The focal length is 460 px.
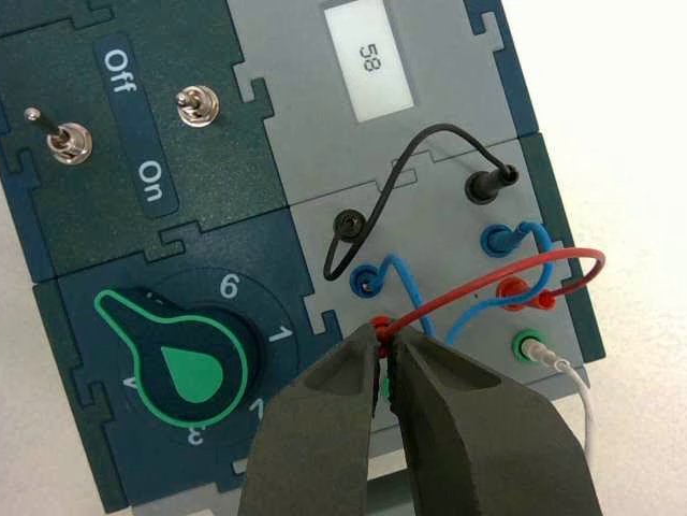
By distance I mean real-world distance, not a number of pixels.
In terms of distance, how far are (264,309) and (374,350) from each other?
0.276ft

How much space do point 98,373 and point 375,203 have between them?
131mm

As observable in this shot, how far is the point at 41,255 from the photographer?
0.19 meters

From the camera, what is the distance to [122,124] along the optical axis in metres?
0.18

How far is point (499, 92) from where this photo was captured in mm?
185

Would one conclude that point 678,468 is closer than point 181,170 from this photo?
No

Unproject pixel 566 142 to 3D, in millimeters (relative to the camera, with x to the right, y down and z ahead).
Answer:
(133, -69, 268)

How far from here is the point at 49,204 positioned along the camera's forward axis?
0.19m

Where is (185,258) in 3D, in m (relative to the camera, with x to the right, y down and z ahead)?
(-0.063, 0.000, 0.185)

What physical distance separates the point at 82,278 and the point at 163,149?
61 mm

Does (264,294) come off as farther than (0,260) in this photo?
No

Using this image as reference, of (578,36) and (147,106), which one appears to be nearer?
(147,106)

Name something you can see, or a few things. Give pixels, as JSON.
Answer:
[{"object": "red wire", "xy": [505, 272]}]

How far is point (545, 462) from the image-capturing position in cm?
7.0

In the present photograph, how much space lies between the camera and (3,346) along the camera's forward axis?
272mm

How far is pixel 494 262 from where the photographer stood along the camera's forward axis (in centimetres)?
18.5

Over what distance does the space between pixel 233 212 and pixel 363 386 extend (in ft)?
0.37

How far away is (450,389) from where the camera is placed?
0.09 m
